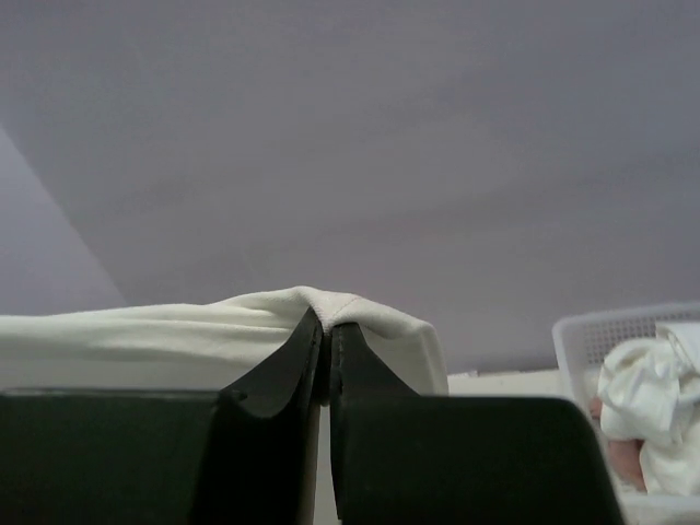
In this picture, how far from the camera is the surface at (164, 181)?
32.9 inches
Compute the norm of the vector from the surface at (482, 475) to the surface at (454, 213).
28.5 inches
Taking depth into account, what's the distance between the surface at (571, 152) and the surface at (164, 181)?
28.5 inches
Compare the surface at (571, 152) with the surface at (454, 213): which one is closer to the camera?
the surface at (571, 152)
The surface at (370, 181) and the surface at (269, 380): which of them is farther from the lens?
the surface at (370, 181)
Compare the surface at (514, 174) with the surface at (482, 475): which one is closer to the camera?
the surface at (482, 475)
